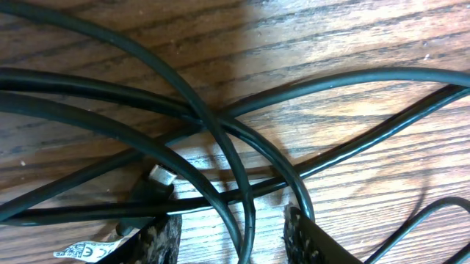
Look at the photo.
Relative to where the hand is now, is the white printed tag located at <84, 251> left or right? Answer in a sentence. For the white printed tag located at <84, 251>, it's left.
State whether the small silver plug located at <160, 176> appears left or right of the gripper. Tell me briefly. Going by the photo, left.
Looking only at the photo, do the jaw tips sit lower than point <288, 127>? Yes.
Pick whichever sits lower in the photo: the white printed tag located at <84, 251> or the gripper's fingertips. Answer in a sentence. The white printed tag located at <84, 251> is lower in the photo.
